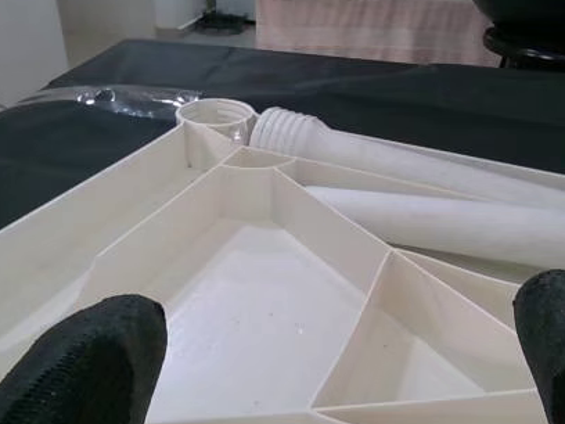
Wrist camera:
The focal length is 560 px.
**Depth of pixel x=277, y=399 from the viewer in centimeters? Round it. Format: JSON**
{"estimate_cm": 21}

**Depth of pixel x=150, y=341 from the viewer in centimeters? Round it. Format: JSON**
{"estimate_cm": 9}

**Depth of pixel x=381, y=15 from the viewer in centimeters? Round it. Format: JSON**
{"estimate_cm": 115}

**Depth of pixel x=302, y=79 from the viewer in centimeters? Round it. Format: JSON**
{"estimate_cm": 57}

**Depth of pixel x=375, y=252 from the viewer in centimeters? Round it. Format: JSON**
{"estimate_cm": 26}

**Depth of pixel x=302, y=36 from the viewer in centimeters? Round it. Format: JSON**
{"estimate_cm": 120}

